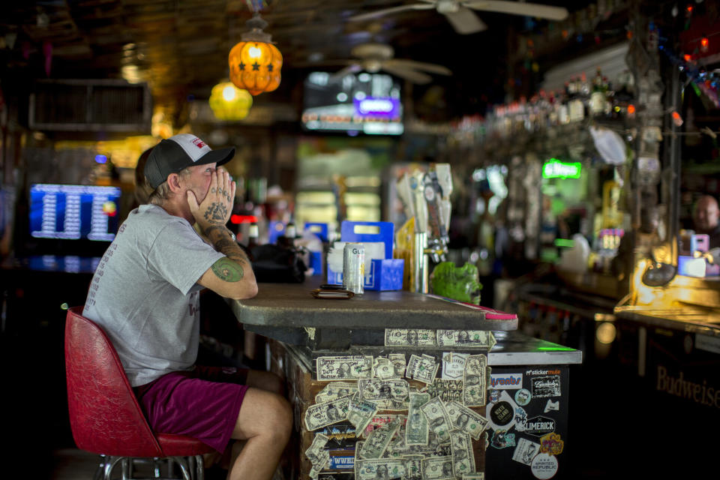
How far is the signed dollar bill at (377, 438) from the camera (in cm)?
219.3
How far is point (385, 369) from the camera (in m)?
2.20
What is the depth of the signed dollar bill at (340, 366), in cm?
217.4
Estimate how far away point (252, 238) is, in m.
4.01
